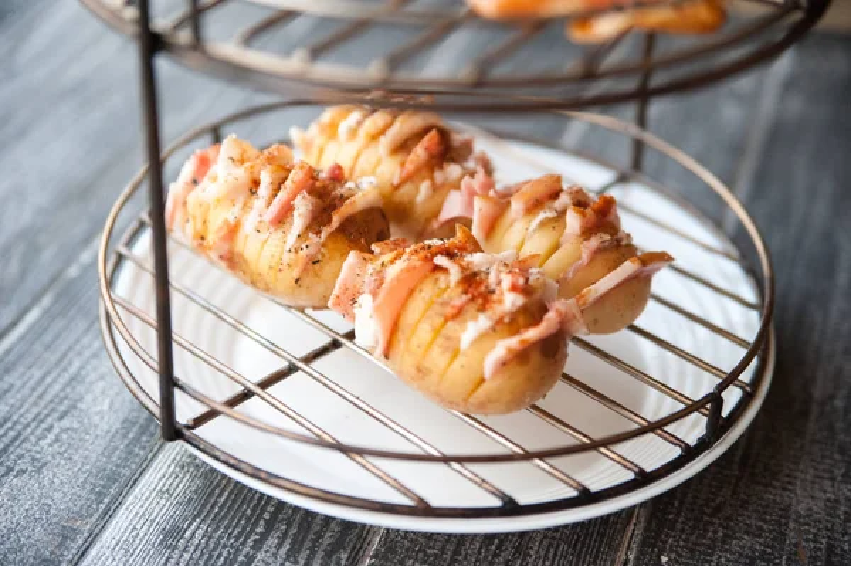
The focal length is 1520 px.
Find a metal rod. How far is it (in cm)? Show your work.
Location: (315, 376)
Opposite edges: (117, 251), (516, 504)
Size in pixels = √((516 - 117)² + (504 - 251)²) = 472 px
Actual size ≈ 17.1 cm
Distance = focal length × actual size / size in pixels = 1520 × 17.1 / 472 = 55.1 cm
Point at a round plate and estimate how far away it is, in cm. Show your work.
Location: (447, 427)
Opposite edges: (152, 393), (770, 365)
Size in pixels = √((770 - 152)² + (393 - 365)²) = 619 px
Actual size ≈ 23.7 cm
Distance = focal length × actual size / size in pixels = 1520 × 23.7 / 619 = 58.2 cm
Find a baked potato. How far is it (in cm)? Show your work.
Location: (460, 322)
Opposite edges: (341, 277), (565, 359)
Size in pixels = √((565 - 341)² + (359 - 277)²) = 239 px
Actual size ≈ 8.0 cm
Distance = focal length × actual size / size in pixels = 1520 × 8.0 / 239 = 50.9 cm
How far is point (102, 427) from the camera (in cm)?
58.6
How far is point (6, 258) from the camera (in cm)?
67.9
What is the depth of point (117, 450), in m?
0.57
